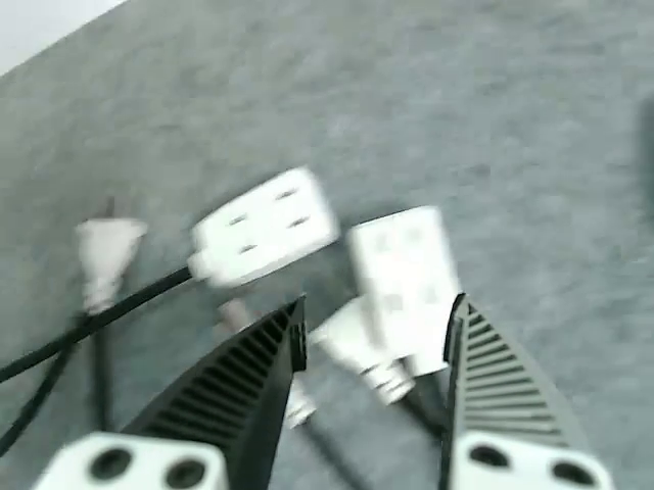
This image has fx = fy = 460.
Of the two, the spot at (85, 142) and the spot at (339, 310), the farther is the spot at (85, 142).
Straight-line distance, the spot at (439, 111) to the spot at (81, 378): 187 mm.
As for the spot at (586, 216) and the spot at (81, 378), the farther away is the spot at (81, 378).
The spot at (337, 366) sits 180 mm from the camera.
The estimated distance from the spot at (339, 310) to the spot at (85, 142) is 141 mm.
